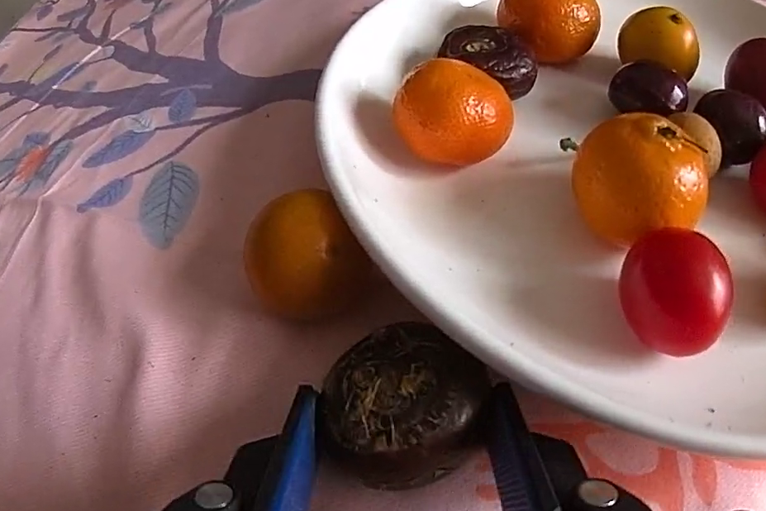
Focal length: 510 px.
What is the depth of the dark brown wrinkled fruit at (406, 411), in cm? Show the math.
Real span ≈ 3.7 cm
Edge pixels: (338, 358), (467, 459)
Span in the image = √((467 − 338)² + (459 − 358)²) = 164 px
Distance from the camera = focal length × real span / span in the image = 510 × 3.7 / 164 = 11.5 cm
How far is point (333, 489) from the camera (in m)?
0.117
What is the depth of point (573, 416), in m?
0.124
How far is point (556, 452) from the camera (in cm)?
9.1
